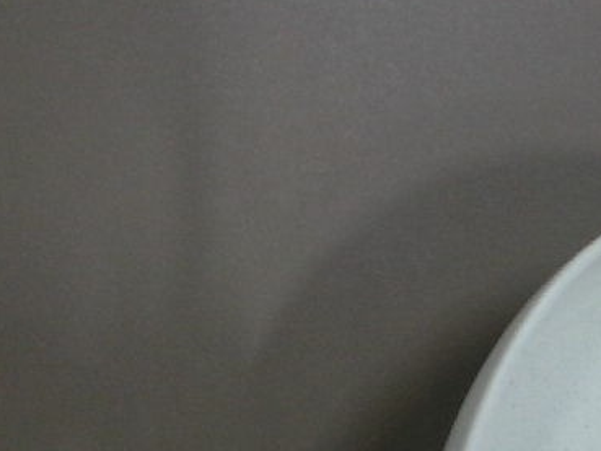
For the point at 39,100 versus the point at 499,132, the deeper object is the point at 499,132.
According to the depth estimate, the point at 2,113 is 157 mm from the camera.
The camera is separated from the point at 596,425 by 187 mm.
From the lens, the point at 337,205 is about 178 mm away.
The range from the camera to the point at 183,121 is 168 mm.
